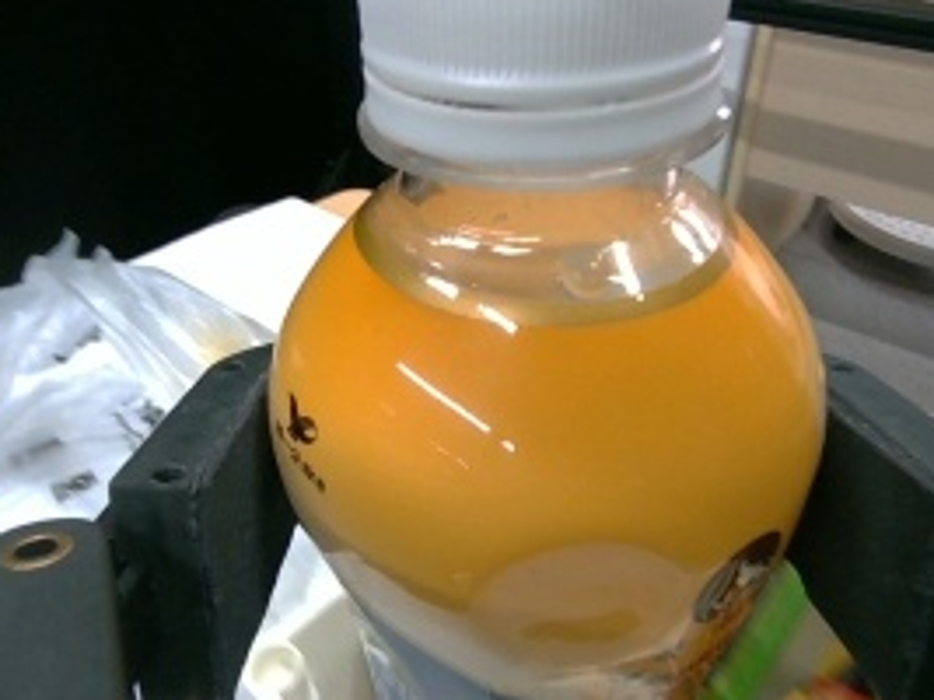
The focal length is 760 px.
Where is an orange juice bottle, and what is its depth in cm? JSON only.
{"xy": [550, 386], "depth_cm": 6.2}
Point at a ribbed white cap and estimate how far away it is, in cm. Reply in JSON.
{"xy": [543, 26], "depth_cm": 5.3}
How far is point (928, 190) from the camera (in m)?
1.279
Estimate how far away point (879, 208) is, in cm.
134.2
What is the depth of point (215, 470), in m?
0.072
